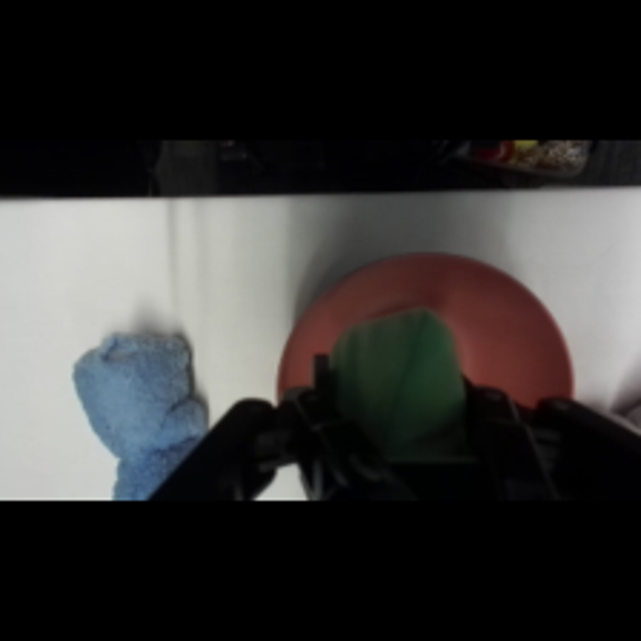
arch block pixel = no arch block visible
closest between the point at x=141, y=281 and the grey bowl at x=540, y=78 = no grey bowl visible
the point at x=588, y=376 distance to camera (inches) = 10.1
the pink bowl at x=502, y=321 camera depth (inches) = 8.8
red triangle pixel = not in frame
